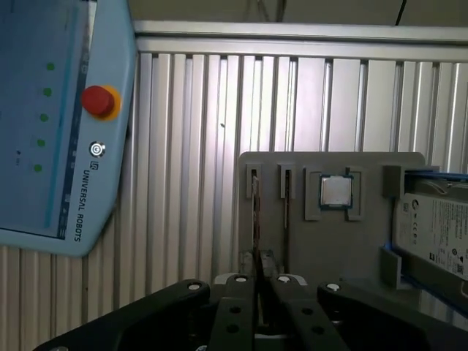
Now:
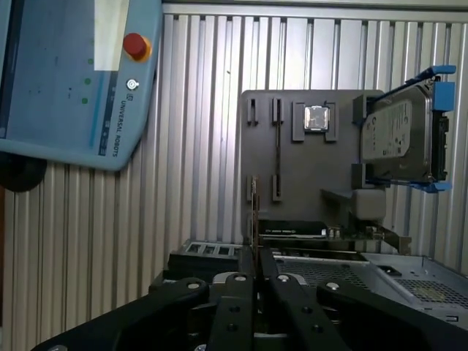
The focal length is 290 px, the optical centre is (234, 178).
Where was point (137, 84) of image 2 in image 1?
[103, 149]
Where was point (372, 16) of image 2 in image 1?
[409, 55]
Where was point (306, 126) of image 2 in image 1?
[323, 202]
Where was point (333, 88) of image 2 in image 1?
[357, 146]
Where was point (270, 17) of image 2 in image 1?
[276, 57]
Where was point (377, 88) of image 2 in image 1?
[415, 148]
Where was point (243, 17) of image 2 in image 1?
[241, 55]
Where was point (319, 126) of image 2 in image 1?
[340, 201]
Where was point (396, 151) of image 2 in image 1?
[454, 267]
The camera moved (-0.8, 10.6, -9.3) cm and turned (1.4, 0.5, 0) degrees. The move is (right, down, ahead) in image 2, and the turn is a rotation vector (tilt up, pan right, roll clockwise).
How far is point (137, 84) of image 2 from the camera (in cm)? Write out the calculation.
Same point in image 1: (103, 149)
Lens distortion: small
Without the rotation = (103, 149) rotated by (-1.4, -0.5, 0) degrees = (100, 156)
Disparity in y = 156 - 84 = 72 px
Pixels from centre = 156 - 178 = -22 px
Depth = (focal length * move down - pixels from centre * move ahead) / disparity = (290 * 10.6 - (-22) * (-9.3)) / 72 = (3074 - 204.6) / 72 = 2869.4 / 72 = 39.9 cm
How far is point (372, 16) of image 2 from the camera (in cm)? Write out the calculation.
Same point in image 1: (409, 55)
Lens distortion: small
Without the rotation = (409, 55) rotated by (-1.4, -0.5, 0) degrees = (404, 64)
Disparity in y = 64 - 16 = 48 px
Pixels from centre = 64 - 178 = -114 px
Depth = (focal length * move down - pixels from centre * move ahead) / disparity = (290 * 10.6 - (-114) * (-9.3)) / 48 = (3074 - 1060.2) / 48 = 2013.8 / 48 = 42.0 cm
